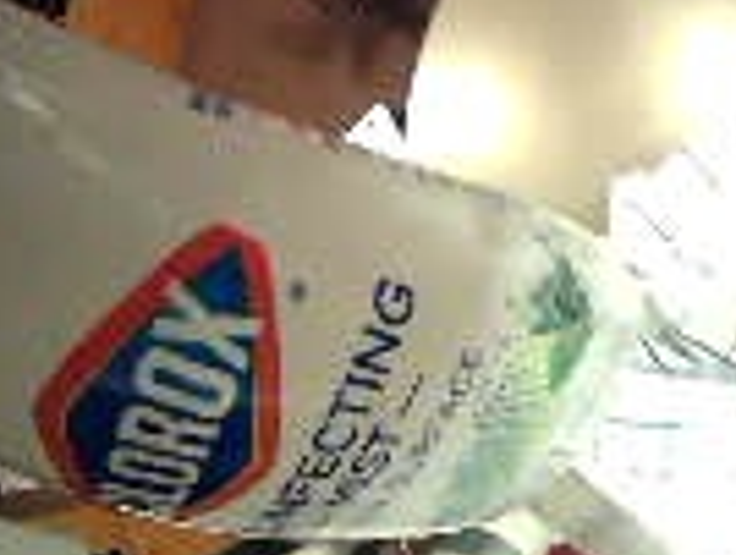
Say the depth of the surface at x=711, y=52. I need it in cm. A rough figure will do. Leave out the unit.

21

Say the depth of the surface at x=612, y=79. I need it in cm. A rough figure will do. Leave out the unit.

27

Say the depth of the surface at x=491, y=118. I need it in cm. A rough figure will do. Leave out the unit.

35

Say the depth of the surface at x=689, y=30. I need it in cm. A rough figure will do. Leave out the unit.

21

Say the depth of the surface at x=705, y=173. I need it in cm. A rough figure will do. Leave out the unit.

21

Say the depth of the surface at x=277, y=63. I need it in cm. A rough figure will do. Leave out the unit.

187

